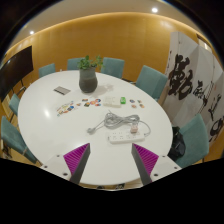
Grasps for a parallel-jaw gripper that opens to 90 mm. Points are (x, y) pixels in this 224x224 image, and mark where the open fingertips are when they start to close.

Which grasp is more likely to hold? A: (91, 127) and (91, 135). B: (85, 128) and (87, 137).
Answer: A

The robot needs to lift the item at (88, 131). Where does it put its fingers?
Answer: [[91, 127], [94, 135]]

